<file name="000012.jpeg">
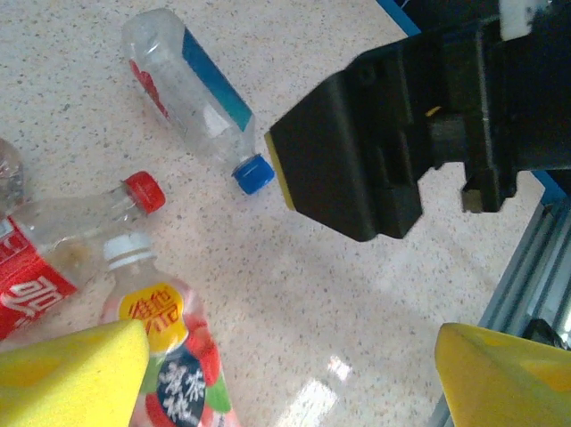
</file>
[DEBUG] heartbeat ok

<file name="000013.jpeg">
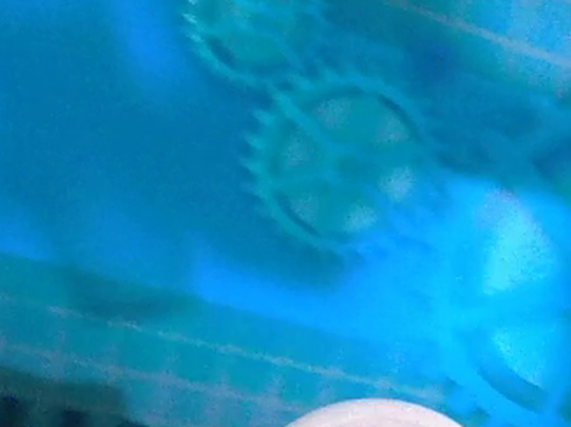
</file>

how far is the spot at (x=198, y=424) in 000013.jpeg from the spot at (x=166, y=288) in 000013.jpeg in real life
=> approx. 10.8 centimetres
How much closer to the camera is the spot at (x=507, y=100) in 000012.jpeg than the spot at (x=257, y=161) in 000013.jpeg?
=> 31.5 centimetres
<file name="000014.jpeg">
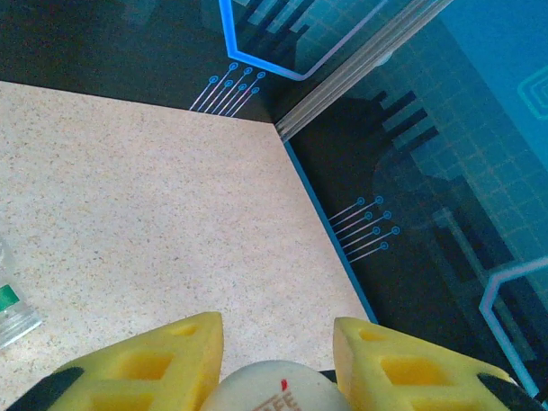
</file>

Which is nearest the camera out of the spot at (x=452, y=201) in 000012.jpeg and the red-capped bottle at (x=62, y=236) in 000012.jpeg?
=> the red-capped bottle at (x=62, y=236) in 000012.jpeg
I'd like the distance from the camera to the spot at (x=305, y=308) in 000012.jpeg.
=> approx. 30.4 centimetres
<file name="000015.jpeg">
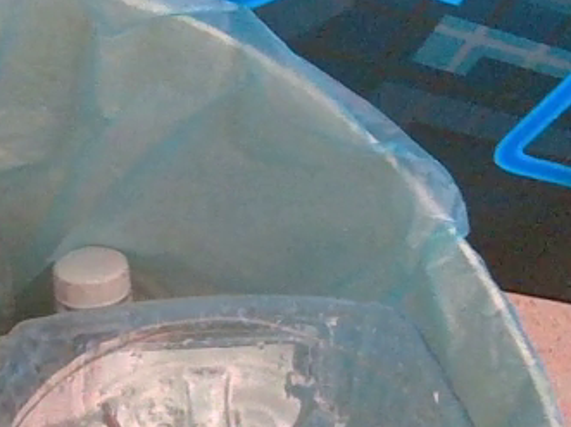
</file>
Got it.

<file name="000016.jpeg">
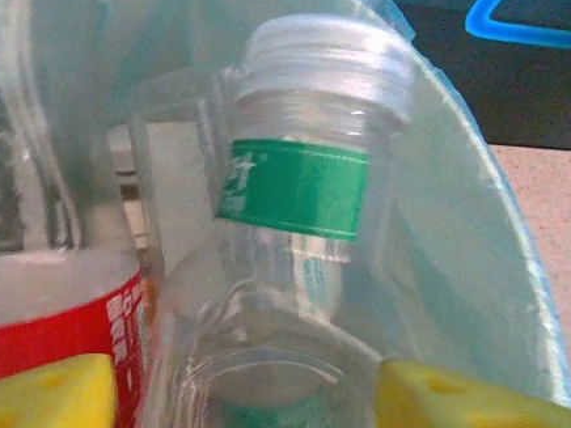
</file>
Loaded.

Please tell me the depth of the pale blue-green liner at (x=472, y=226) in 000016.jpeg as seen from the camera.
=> approx. 14.4 centimetres
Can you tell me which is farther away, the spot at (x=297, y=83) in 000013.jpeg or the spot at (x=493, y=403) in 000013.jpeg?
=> the spot at (x=493, y=403) in 000013.jpeg
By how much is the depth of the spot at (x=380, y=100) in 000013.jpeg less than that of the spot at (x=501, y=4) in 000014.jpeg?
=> 17.4 centimetres
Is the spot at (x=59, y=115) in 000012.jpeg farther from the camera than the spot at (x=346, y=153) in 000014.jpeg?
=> no
